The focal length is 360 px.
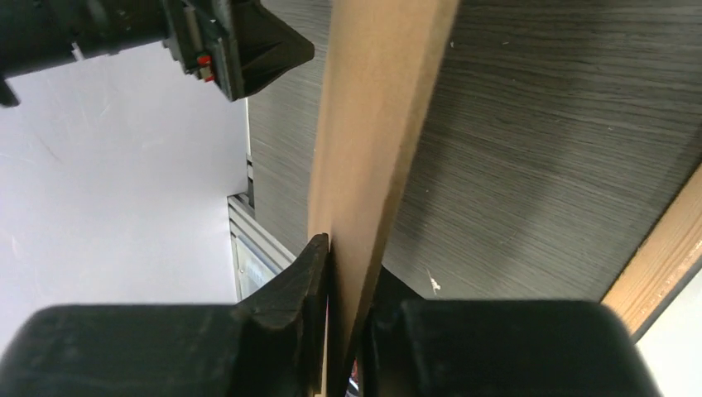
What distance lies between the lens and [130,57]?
43.4 centimetres

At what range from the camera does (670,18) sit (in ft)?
0.508

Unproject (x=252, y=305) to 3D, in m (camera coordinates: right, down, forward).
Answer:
(-0.020, 0.022, 0.077)

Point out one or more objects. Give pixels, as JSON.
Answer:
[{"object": "board", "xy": [373, 107]}]

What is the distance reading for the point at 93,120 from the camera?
43.7 centimetres

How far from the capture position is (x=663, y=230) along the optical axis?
17.1 cm

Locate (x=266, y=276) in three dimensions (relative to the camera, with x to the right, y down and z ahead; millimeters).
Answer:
(-128, 118, 573)

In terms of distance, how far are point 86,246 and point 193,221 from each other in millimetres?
149

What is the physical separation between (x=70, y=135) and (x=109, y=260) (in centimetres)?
19.3

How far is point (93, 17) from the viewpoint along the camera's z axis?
205mm

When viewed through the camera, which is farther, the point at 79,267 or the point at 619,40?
the point at 79,267

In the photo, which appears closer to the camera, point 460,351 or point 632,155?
point 460,351

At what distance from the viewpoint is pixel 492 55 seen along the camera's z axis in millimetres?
215

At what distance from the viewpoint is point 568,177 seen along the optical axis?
203mm

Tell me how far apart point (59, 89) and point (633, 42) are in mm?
521

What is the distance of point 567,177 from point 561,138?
23mm

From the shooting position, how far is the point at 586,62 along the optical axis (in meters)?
0.181

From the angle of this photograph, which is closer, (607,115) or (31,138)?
(607,115)
